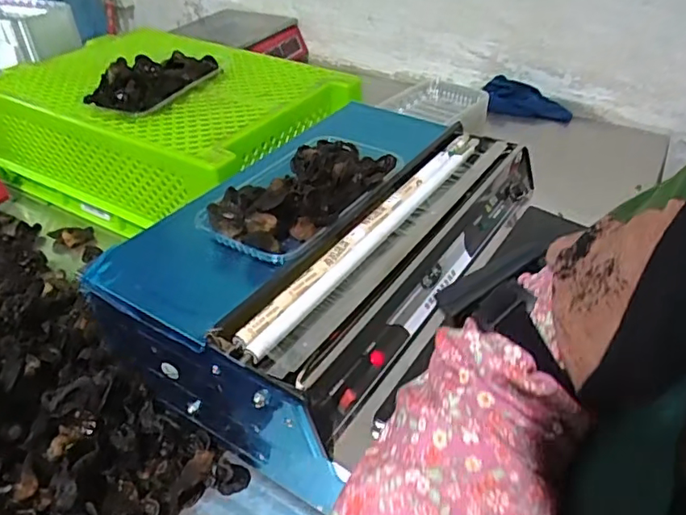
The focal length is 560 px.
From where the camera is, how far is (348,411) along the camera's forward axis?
0.470m

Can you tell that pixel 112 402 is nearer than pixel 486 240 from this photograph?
Yes

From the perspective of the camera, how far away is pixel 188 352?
47.6cm

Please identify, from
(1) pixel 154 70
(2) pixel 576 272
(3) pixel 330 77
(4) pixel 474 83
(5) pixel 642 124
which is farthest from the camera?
(4) pixel 474 83

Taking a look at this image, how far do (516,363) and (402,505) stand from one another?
0.094m

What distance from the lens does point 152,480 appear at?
0.528 metres

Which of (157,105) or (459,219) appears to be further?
(157,105)

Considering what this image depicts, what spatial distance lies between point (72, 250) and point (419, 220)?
1.779 ft

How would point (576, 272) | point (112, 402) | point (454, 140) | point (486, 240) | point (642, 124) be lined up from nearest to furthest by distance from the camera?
point (576, 272) → point (112, 402) → point (486, 240) → point (454, 140) → point (642, 124)

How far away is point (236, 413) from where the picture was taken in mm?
495

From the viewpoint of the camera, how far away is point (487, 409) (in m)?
0.283

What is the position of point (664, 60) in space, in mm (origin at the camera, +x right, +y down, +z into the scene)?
(649, -398, 1123)

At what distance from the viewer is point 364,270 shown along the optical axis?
1.769 ft

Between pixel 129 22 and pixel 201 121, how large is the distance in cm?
113.2

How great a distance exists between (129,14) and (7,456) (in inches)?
60.15

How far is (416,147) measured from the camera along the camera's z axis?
867mm

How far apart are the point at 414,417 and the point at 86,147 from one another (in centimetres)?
70.2

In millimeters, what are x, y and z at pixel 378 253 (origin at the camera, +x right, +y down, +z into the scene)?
(35, -4, 559)

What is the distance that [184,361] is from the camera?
1.629ft

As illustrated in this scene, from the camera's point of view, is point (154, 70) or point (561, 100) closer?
point (154, 70)

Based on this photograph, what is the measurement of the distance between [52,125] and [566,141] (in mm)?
1007

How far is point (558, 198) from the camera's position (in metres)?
1.235

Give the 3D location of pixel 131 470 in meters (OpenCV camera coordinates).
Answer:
(-0.200, 0.201, 0.525)
